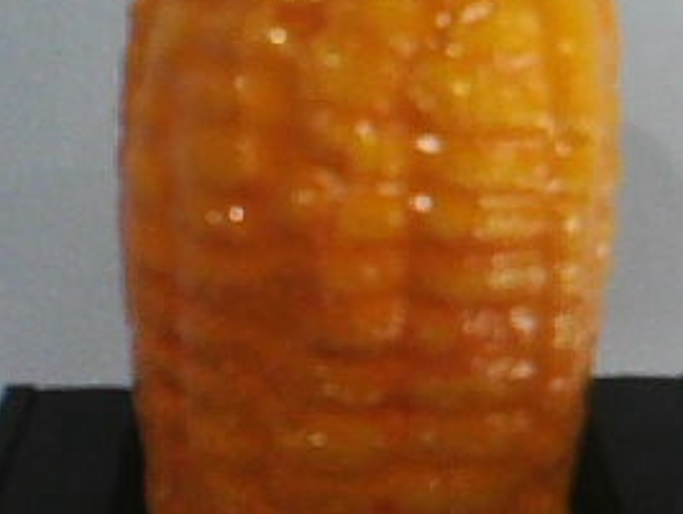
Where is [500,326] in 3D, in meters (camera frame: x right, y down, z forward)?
(0.011, 0.005, 0.092)

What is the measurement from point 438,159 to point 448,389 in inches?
0.67

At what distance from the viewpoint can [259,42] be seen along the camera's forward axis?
8.7 centimetres

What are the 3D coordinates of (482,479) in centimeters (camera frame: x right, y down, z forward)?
(1.0, 1.6, 9.5)

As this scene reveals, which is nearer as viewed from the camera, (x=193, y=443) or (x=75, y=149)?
(x=193, y=443)

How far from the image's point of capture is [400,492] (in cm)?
9.3

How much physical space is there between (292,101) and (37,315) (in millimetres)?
88

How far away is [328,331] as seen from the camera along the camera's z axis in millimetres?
90

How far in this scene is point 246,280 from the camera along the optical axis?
0.090 m

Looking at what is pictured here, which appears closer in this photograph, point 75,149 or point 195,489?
point 195,489

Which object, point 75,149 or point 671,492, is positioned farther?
point 75,149

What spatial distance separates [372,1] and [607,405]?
4.2cm

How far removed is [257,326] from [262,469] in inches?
0.43

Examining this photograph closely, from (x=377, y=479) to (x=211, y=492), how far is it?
1.3 cm

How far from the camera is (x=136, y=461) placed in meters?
0.105

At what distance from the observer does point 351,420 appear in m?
0.092

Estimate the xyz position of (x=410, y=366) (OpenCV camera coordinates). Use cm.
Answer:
(0.5, 0.8, 9.1)

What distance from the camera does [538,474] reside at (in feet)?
0.319

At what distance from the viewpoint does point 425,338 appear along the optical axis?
3.58 inches

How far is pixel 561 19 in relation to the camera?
9.1 centimetres
